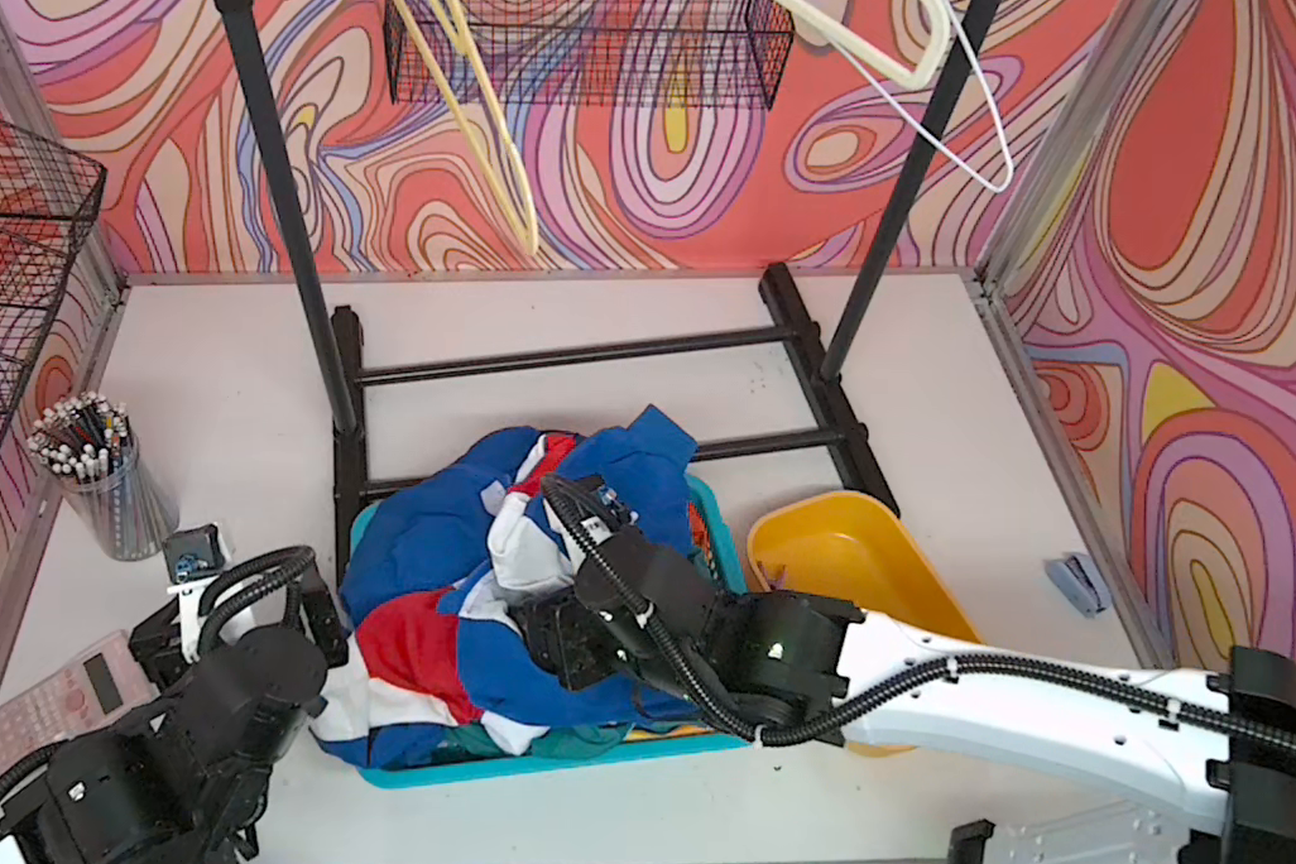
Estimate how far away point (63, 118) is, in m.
1.05
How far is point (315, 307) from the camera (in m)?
0.87
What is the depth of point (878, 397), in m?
1.09
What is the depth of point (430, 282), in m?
1.26
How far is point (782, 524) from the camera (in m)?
0.92
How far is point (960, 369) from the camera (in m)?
1.13
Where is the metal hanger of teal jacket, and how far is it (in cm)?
(788, 3), 64.6 cm
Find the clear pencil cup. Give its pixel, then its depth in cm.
(87, 445), 83.5 cm
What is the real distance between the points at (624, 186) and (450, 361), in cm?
31.5
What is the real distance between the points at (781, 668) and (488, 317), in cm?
74.9
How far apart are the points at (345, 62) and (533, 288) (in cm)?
38.2
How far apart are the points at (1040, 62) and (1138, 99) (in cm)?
10.5
